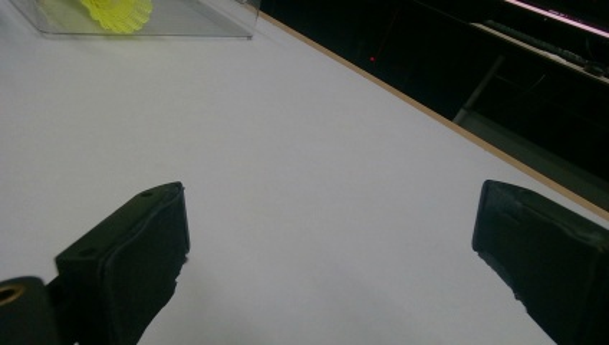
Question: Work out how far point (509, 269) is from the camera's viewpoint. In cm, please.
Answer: 7.8 centimetres

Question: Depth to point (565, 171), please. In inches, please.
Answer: 53.7 inches

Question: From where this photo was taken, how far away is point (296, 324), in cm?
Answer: 14.8 centimetres

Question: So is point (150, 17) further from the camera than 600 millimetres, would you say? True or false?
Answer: False

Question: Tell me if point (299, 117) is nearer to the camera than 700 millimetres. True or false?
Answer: True

